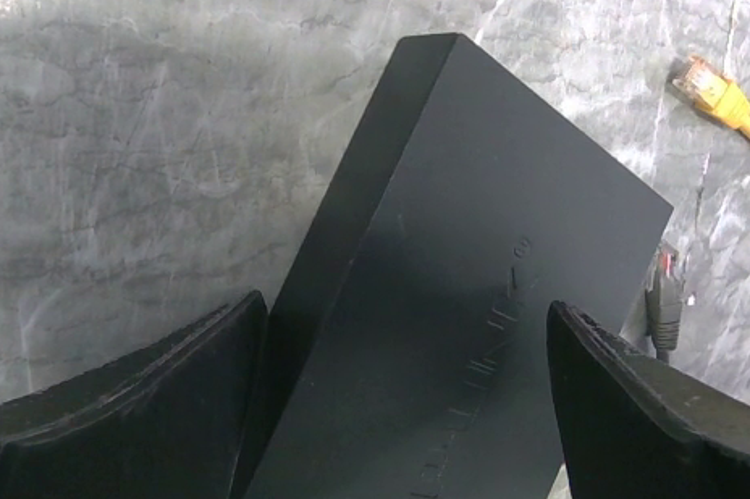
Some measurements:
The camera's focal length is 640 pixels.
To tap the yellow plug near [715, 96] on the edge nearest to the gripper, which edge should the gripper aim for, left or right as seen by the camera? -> Left
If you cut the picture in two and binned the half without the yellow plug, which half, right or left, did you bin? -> Left
